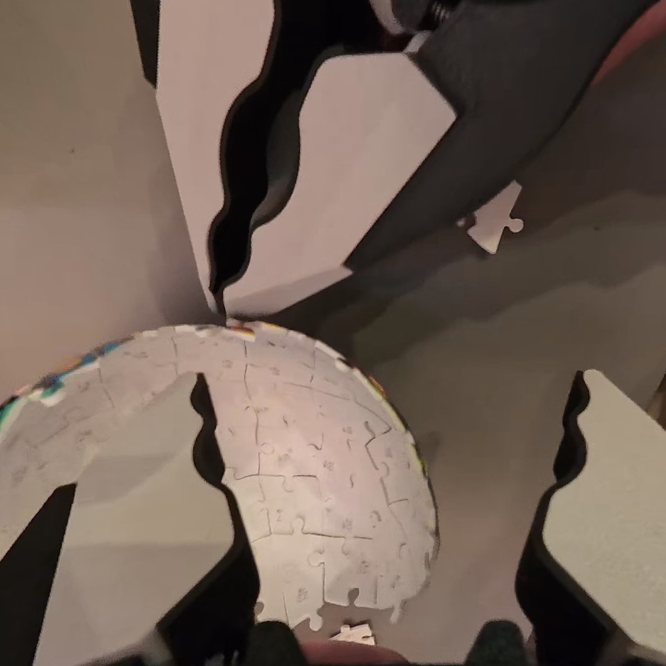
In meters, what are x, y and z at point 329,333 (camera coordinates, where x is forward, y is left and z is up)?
(0.192, 0.000, -0.002)

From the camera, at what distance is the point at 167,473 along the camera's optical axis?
0.086 metres

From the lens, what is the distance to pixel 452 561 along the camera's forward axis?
235mm

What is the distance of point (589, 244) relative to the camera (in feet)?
0.627

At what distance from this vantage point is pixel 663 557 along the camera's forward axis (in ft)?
0.190

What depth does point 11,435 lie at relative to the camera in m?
0.109

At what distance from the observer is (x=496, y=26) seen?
0.070 m

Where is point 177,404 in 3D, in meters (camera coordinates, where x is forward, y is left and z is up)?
(0.108, 0.036, -0.018)

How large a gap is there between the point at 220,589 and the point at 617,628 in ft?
0.189

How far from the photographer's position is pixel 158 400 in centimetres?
11.1

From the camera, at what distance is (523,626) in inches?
10.11

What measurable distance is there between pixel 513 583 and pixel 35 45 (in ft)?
1.082

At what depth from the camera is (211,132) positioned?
10.9 centimetres

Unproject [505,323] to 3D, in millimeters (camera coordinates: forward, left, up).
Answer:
(198, -81, 3)
